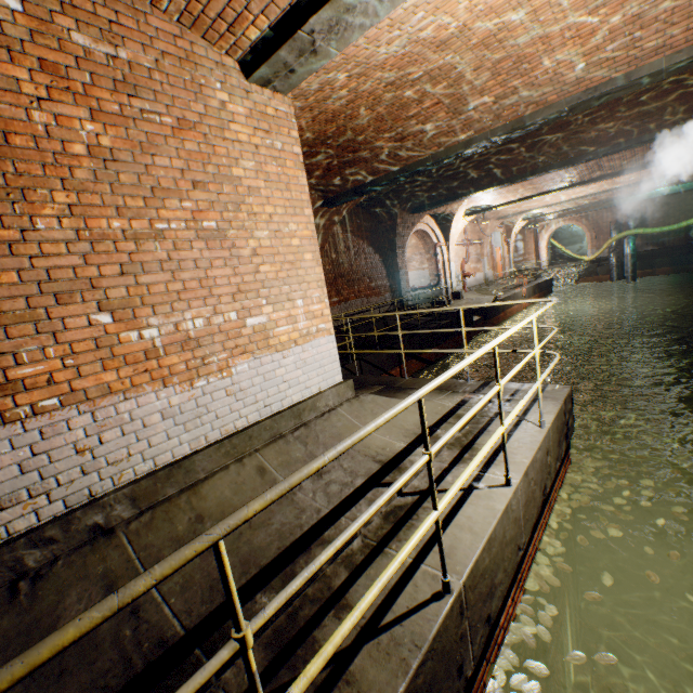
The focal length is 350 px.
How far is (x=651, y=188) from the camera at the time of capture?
1977 centimetres

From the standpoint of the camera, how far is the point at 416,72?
495 centimetres

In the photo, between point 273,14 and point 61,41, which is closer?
point 61,41

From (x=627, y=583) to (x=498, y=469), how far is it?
702 cm

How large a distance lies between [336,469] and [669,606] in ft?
26.2

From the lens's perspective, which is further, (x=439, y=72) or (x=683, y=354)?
(x=683, y=354)

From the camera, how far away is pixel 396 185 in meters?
10.9

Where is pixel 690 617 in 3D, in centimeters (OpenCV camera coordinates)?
(635, 501, 640)

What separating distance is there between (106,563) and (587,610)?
27.1 feet

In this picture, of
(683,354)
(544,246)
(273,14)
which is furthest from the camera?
(544,246)

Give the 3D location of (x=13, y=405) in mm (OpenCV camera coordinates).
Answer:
(-2263, 401, 2355)

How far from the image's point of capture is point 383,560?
8.19 feet

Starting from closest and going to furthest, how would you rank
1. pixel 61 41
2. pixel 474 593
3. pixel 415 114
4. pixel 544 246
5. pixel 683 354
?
pixel 474 593, pixel 61 41, pixel 415 114, pixel 683 354, pixel 544 246

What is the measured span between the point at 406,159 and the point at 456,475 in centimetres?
699

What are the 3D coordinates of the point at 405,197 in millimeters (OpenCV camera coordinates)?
(2085, -5260, 12242)

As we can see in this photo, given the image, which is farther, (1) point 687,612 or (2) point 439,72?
(1) point 687,612

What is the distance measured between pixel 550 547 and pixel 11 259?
5.52 meters

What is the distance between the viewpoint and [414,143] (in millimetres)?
7129

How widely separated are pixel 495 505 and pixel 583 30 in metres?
6.06

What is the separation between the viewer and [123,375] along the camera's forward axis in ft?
9.34

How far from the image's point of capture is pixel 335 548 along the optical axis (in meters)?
1.42

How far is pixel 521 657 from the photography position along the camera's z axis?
3318 millimetres

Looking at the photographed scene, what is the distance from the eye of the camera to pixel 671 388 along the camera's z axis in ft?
53.7
